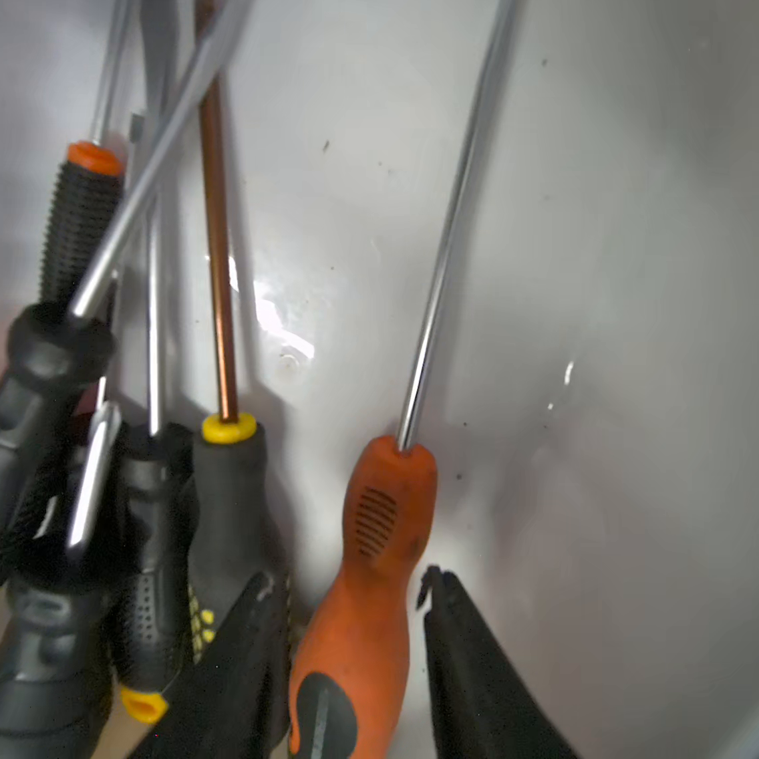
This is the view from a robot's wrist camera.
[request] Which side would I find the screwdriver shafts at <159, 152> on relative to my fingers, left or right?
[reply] left
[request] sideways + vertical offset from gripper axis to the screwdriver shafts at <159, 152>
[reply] left: 0.040 m / up: 0.080 m
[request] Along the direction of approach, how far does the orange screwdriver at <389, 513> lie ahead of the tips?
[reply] approximately 0.017 m
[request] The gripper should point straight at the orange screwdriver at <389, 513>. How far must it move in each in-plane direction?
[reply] right: 0.009 m / up: 0.007 m
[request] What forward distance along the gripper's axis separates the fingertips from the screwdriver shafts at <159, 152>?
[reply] approximately 0.038 m
